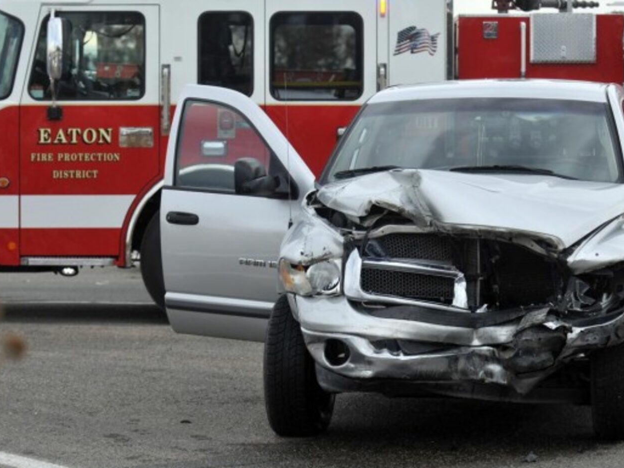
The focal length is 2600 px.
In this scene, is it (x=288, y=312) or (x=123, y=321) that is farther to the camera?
(x=123, y=321)

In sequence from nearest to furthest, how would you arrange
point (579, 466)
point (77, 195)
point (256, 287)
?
point (579, 466) → point (256, 287) → point (77, 195)

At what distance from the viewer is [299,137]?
2167 cm

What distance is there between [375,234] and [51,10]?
10.9m

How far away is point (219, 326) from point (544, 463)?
13.3 ft

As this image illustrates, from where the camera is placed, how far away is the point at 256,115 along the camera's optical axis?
15.3 m

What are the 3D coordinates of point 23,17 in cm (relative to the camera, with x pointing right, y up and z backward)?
(-241, 181, -2170)

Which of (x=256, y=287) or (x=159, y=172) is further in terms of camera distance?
(x=159, y=172)

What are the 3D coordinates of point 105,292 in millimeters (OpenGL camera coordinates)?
(-2136, -608, -26848)

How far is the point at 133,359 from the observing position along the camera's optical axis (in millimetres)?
17710

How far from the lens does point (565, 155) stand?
1327 cm

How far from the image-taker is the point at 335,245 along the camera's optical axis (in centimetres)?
1131

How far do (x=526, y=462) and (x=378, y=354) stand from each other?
890 millimetres

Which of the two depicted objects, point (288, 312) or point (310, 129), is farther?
point (310, 129)

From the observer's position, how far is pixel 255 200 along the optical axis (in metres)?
14.8

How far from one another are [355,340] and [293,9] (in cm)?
1109

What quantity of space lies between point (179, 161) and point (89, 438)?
11.4 feet

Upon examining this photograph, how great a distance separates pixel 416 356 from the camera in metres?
10.8

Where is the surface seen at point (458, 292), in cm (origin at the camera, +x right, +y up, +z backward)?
(62, -25, -1099)

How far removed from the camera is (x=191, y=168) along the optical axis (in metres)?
15.7

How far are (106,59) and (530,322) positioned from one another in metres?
11.5

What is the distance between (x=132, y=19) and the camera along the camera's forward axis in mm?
21827

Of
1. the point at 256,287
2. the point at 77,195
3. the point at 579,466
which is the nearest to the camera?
the point at 579,466
